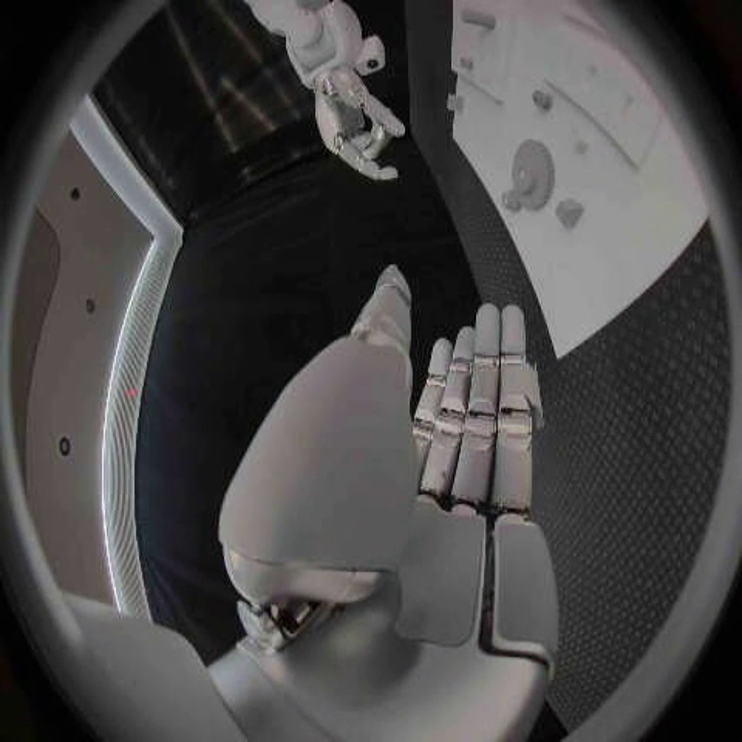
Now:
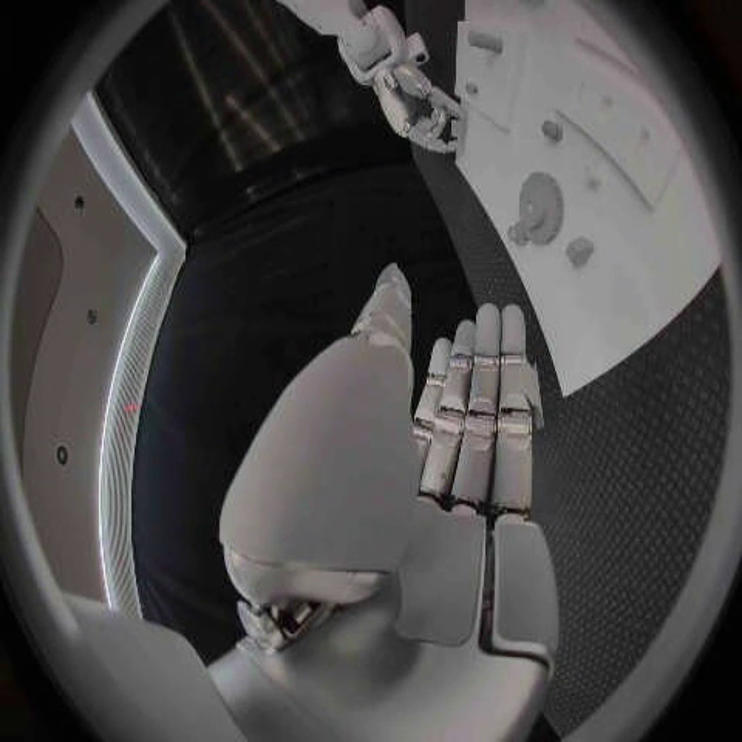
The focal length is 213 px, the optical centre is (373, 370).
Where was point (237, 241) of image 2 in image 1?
[234, 223]
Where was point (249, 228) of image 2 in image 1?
[246, 209]
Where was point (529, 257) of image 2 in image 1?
[522, 223]
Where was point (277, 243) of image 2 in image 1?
[275, 222]
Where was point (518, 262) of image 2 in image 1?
[512, 228]
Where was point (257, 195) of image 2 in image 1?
[253, 176]
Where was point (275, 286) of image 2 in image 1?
[274, 265]
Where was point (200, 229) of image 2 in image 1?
[196, 212]
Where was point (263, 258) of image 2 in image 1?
[261, 238]
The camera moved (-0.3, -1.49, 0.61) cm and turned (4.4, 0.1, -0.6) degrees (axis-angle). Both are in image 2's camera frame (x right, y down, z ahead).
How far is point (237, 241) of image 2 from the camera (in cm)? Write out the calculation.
Same point in image 1: (234, 223)
Lens distortion: too large to triangulate
Depth by eye ≈ 115.2 cm
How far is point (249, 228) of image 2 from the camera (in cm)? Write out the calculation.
Same point in image 1: (246, 209)
Lens distortion: too large to triangulate
Depth by eye ≈ 118.1 cm
